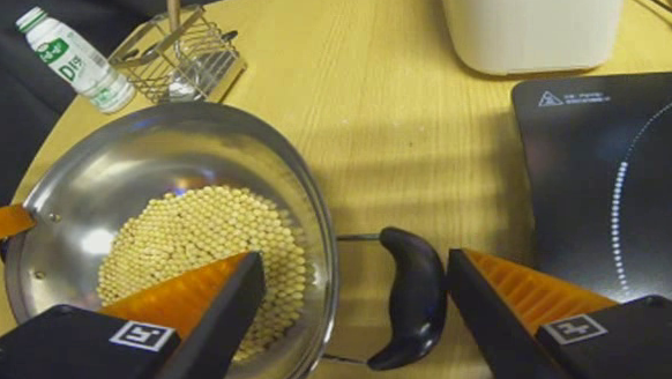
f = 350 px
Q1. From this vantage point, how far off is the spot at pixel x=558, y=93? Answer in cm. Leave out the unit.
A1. 16.5

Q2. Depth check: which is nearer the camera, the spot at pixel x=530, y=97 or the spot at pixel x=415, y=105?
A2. spot at pixel x=530, y=97

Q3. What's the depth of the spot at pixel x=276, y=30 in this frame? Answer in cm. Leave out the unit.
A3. 38.0

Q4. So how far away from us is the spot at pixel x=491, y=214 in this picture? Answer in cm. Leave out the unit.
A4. 20.1

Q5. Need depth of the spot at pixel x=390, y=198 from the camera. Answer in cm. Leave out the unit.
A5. 23.3

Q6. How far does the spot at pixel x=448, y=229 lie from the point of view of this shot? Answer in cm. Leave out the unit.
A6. 20.6

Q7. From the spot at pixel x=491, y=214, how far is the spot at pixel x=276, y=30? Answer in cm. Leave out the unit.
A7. 34.2

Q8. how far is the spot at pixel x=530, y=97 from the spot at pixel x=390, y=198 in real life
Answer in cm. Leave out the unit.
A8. 11.7

